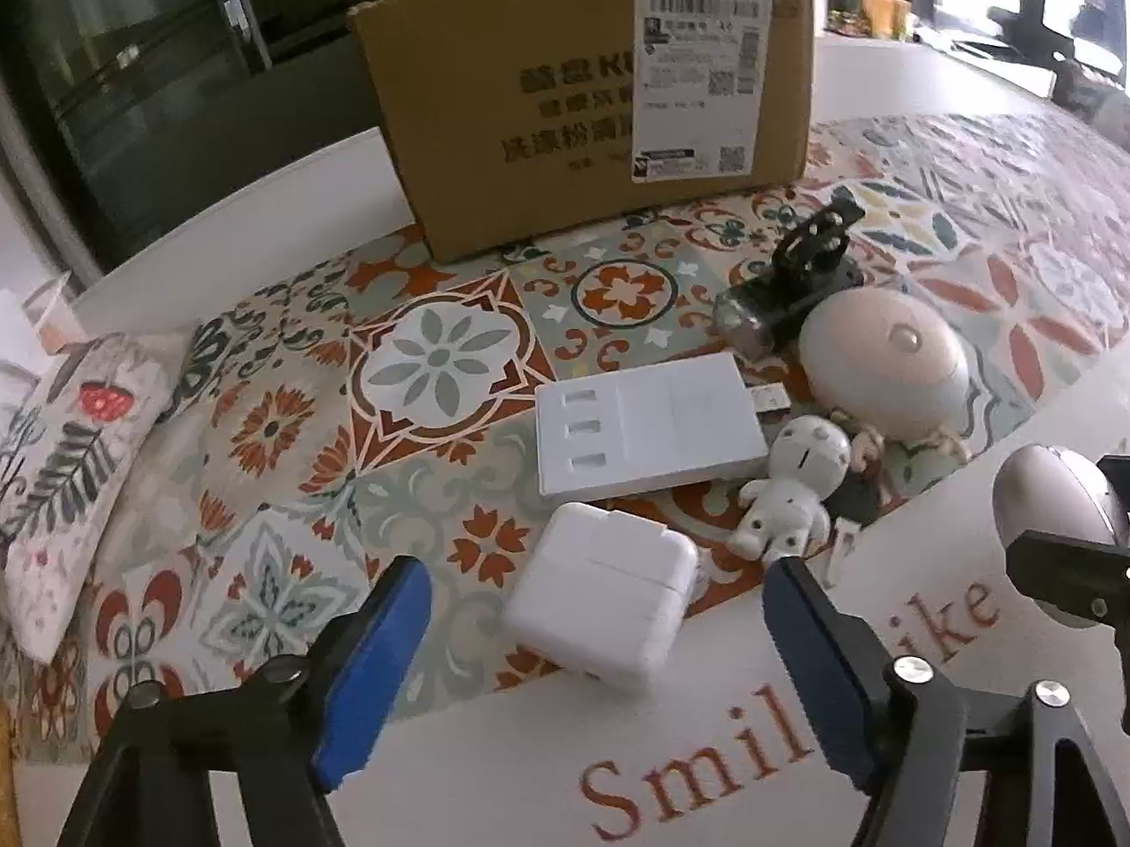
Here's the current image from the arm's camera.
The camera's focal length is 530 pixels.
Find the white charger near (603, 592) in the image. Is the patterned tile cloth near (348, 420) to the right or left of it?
left

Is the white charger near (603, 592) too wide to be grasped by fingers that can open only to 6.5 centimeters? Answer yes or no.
no

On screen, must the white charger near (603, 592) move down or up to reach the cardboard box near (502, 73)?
up

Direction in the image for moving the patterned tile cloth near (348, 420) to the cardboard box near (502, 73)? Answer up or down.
up

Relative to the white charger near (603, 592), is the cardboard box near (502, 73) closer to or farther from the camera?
farther

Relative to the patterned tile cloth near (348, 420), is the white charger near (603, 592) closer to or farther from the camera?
closer

